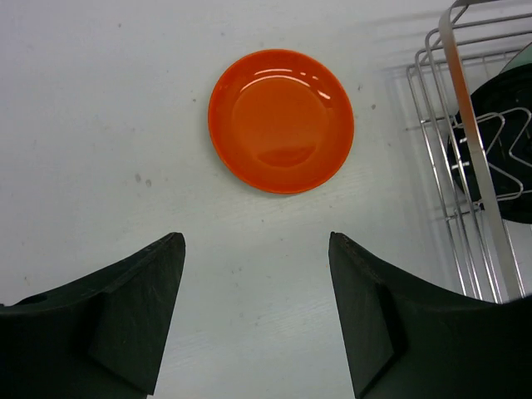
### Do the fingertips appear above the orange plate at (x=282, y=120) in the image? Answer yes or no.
No.

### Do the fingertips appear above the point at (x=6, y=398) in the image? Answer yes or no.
Yes.

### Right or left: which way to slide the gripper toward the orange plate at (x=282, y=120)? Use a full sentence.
In this image, the orange plate at (x=282, y=120) sits on the gripper's right.

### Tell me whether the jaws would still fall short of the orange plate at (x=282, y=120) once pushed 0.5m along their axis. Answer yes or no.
no

